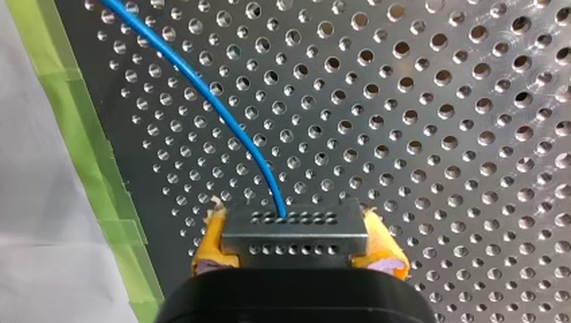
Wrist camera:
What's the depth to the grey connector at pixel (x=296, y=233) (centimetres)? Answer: 11.0 cm
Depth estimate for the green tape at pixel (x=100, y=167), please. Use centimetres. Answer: 33.0 cm
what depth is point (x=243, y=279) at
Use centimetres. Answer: 8.3 cm
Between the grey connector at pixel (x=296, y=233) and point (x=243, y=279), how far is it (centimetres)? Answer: 3.0 cm
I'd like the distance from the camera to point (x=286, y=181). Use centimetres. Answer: 29.0 cm
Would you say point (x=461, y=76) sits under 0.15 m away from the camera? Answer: No
